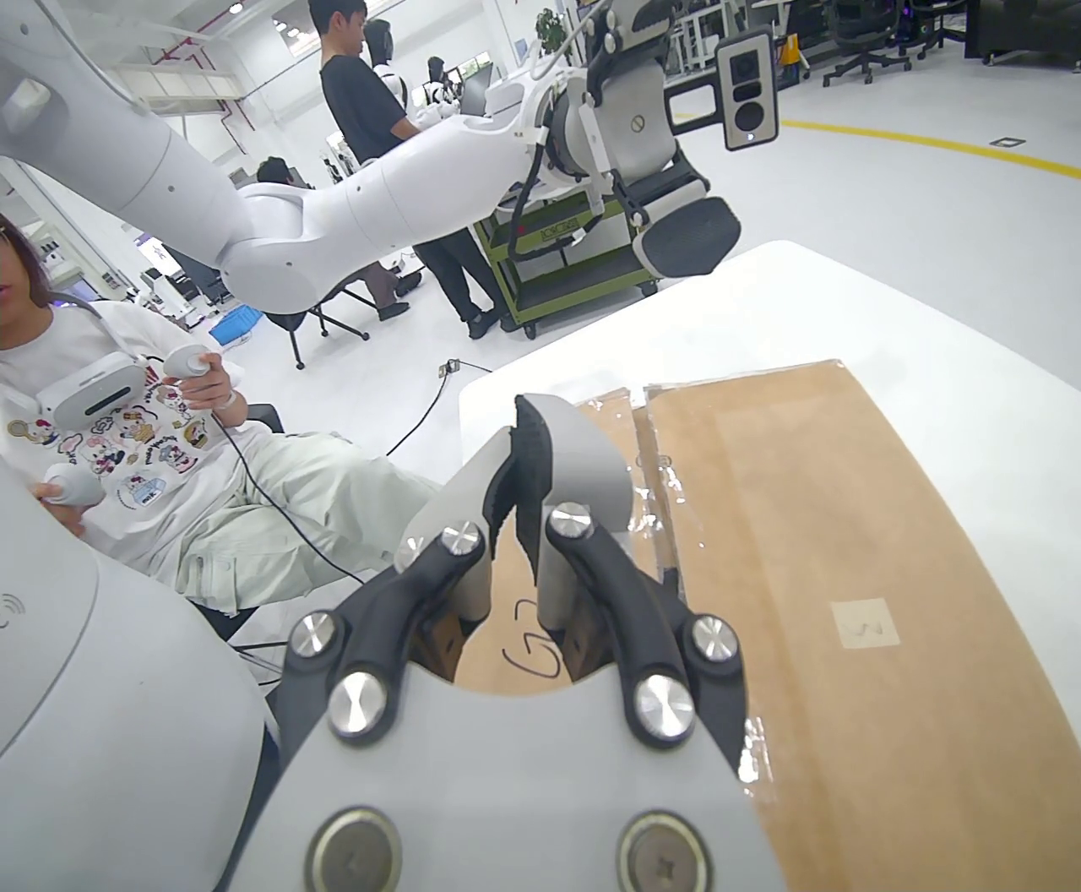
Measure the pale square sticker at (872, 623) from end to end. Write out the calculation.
Real size ≈ 2.1 cm
Edge pixels: (837, 626), (892, 622)
Apparent size = √((892 - 837)² + (626 - 622)²) = 55 px
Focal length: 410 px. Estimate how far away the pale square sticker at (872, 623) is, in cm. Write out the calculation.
Distance from the camera = focal length × real size / apparent size = 410 × 2.1 / 55 = 15.7 cm
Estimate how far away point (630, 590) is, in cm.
7.2
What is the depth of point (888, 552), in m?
0.157
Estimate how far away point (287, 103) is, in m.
4.768
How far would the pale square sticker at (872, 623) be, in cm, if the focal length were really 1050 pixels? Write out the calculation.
Distance from the camera = focal length × real size / apparent size = 1050 × 2.1 / 55 = 40.1 cm
